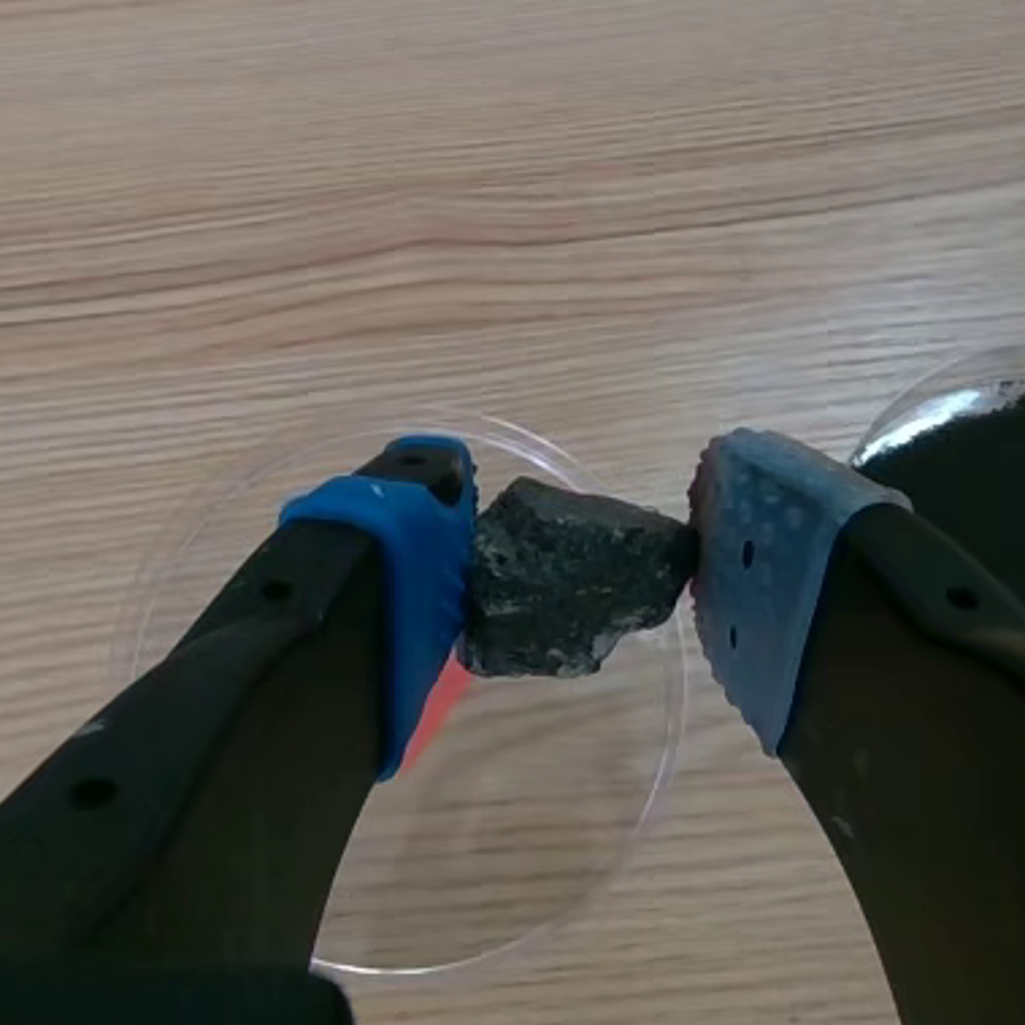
Any idea how wide the dark grey mineral is (m)?
Answer: 0.03 metres
How far does the dark grey mineral lie from the point of view of this shot (m)?
Answer: 0.14 metres
